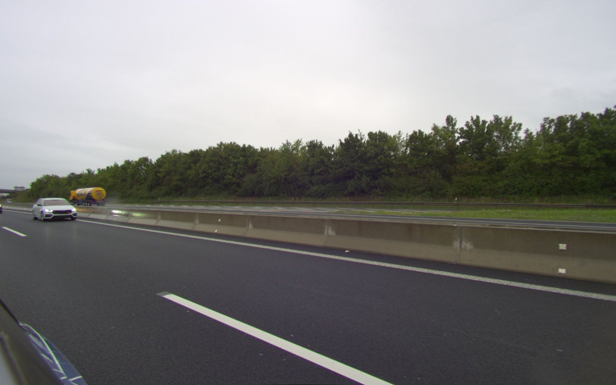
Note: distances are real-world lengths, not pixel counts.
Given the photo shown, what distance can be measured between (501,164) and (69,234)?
45.8 metres

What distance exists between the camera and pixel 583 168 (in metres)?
36.7

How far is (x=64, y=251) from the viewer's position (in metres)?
9.08

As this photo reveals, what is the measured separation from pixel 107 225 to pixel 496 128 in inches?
1842

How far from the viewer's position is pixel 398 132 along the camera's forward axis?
4954 cm

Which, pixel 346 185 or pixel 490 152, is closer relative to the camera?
pixel 490 152

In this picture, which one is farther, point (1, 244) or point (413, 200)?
point (413, 200)

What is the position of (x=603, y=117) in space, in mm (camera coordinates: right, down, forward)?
(35010, -8428, 37400)

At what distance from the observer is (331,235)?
8.90 metres

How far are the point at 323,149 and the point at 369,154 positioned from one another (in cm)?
1288

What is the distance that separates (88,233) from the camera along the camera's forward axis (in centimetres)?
1367

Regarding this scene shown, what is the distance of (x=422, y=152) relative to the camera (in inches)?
1836

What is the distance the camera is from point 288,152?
2345 inches

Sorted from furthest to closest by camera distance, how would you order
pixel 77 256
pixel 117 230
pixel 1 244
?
1. pixel 117 230
2. pixel 1 244
3. pixel 77 256

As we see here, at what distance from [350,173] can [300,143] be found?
49.7 ft

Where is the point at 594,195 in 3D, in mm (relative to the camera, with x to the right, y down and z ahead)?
(32430, 463, 35693)

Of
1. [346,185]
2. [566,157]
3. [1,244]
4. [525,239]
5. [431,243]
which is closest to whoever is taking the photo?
[525,239]

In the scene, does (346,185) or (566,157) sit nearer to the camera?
(566,157)

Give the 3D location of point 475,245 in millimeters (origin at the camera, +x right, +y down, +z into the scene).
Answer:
(3511, 1072, 6516)

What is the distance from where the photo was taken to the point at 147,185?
7911 centimetres

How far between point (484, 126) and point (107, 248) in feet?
153

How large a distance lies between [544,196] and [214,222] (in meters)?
40.8

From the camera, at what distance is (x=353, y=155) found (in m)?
50.5
